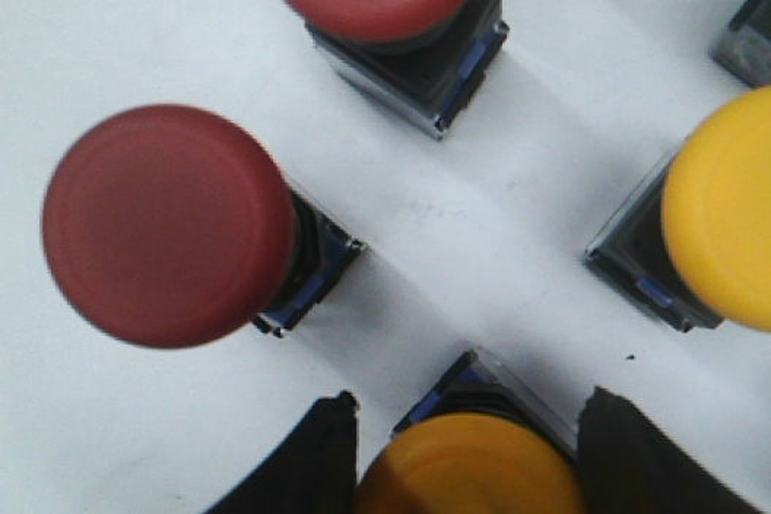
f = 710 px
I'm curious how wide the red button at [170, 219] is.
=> 3.8 centimetres
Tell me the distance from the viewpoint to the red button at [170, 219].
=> 11.0 centimetres
